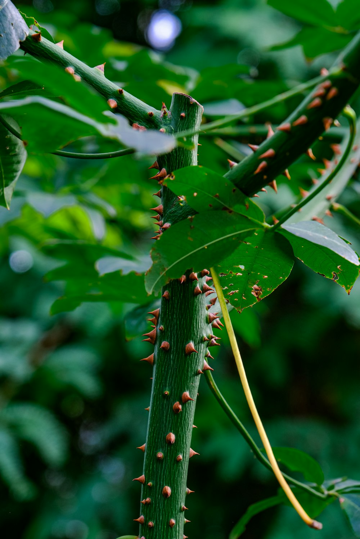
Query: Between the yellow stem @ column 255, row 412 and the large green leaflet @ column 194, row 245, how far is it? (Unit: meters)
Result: 0.126 meters
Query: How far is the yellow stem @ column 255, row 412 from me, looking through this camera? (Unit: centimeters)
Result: 40.5 centimeters
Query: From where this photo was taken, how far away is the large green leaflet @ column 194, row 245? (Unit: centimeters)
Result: 37.8 centimeters
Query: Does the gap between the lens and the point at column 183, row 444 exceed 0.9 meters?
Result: no
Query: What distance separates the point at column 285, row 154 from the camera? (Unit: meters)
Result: 0.359 meters
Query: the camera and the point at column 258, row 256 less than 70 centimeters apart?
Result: yes
